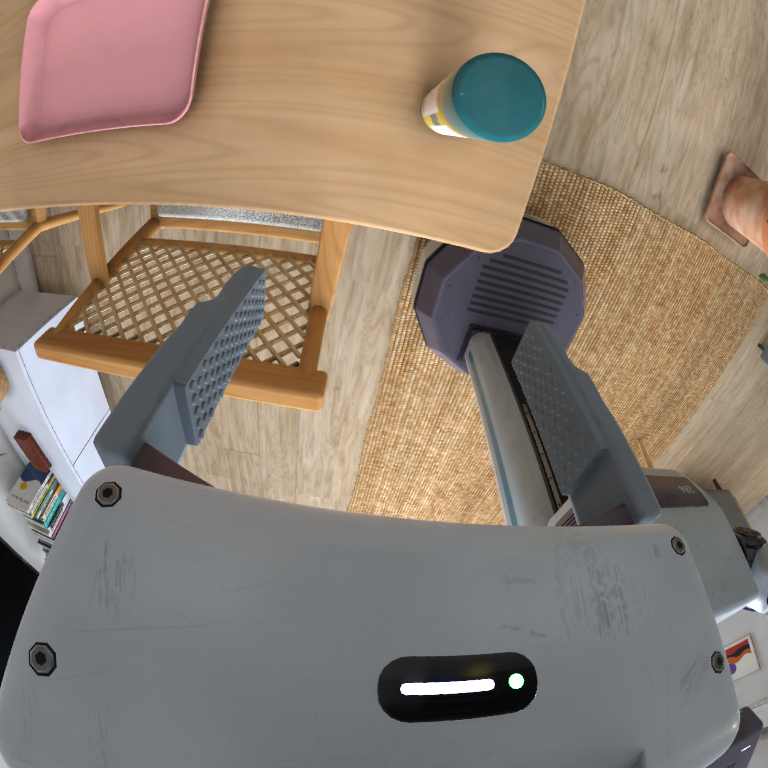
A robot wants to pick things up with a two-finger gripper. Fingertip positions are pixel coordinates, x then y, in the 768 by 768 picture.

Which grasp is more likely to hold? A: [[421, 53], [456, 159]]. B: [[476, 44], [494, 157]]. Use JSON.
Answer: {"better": "B", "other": "slips"}

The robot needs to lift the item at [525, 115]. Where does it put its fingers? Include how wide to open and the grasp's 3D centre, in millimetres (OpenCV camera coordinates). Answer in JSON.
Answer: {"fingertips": [[467, 45], [504, 155]], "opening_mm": 76, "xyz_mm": [63, -173, 177]}

